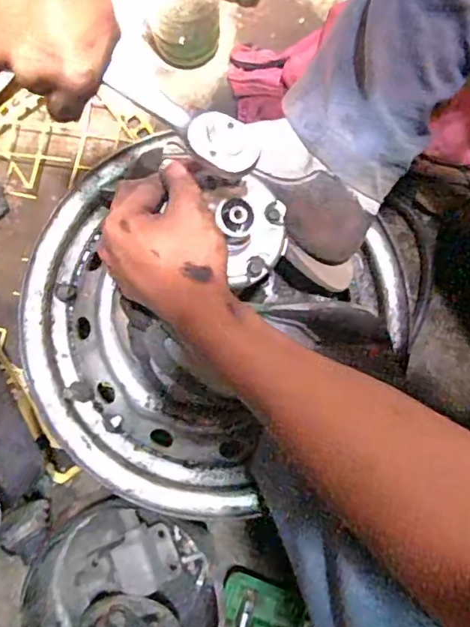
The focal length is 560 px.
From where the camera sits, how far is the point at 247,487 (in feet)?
1.773

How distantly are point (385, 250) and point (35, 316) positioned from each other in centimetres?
33.9

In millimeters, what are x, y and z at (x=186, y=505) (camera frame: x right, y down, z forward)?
(-44, 162, 517)

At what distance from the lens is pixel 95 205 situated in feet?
1.813

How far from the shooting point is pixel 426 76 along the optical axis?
427 millimetres

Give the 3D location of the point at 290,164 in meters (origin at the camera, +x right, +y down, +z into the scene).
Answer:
(0.046, -0.127, 0.459)

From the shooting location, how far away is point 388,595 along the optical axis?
1.033 ft

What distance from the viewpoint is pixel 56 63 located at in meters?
0.282

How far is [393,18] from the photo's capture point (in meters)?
0.410

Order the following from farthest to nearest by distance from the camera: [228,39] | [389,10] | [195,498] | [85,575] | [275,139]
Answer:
[228,39] → [85,575] → [195,498] → [275,139] → [389,10]

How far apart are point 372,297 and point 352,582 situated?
29.3 cm

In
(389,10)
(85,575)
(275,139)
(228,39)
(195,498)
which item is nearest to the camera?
(389,10)

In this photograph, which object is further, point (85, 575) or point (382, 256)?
point (85, 575)

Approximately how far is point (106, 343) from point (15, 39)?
310 mm

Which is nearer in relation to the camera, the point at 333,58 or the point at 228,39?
the point at 333,58

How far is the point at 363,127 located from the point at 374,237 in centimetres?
13.7

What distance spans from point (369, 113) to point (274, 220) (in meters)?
0.112

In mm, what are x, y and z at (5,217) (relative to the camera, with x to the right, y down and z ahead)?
(-283, -121, 673)

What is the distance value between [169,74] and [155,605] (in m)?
0.605

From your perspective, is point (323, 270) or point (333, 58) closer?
point (333, 58)

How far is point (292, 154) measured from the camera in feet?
1.506

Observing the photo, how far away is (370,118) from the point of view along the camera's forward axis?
425 mm

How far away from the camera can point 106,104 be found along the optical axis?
676mm
